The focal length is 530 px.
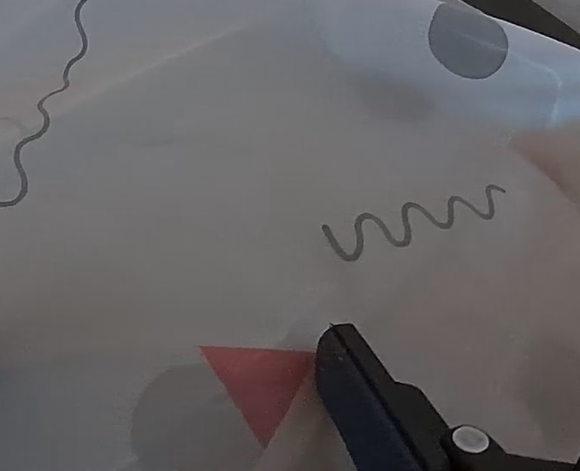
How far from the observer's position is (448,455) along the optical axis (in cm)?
7.9

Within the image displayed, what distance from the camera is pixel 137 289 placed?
0.12 m

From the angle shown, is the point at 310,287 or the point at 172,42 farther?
the point at 172,42

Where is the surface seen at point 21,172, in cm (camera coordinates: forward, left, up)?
(13.2, 7.4, 1.7)

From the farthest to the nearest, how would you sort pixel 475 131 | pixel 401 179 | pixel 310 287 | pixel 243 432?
pixel 475 131 → pixel 401 179 → pixel 310 287 → pixel 243 432

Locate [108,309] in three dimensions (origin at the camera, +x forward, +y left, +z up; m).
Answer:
(0.118, 0.042, -0.018)

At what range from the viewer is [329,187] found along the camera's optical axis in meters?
0.15

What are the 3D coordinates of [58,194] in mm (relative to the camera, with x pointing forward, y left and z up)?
(132, 62, 11)

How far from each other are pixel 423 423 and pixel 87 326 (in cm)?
7.7

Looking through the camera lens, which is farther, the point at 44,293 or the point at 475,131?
the point at 475,131

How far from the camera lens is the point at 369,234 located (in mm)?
147

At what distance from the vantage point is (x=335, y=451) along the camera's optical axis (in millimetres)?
111

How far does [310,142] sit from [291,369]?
0.07m

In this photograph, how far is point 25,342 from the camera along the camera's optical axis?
10.8 centimetres

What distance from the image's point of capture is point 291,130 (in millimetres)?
164

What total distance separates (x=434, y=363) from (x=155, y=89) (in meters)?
0.12

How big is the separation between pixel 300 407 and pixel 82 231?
70mm

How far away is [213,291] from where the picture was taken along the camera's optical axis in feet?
0.42

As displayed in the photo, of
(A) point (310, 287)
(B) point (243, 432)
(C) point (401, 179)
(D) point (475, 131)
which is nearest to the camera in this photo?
(B) point (243, 432)

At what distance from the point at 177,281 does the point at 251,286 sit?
0.060 feet

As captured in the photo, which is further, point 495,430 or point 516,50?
point 516,50

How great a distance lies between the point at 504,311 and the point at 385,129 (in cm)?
7.1

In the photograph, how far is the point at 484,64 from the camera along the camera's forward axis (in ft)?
0.58
